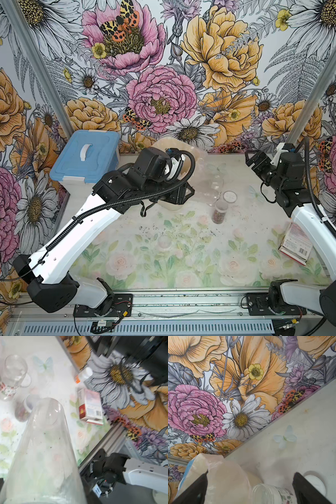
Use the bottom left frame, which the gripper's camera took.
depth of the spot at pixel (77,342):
28.2 inches
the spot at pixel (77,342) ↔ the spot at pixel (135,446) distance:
24.7 inches
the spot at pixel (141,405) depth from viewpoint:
28.5 inches
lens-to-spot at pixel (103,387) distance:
30.3 inches
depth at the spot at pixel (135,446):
33.3 inches
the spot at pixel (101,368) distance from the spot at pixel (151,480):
20.0 inches
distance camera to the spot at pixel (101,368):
28.6 inches
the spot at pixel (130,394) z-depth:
28.4 inches
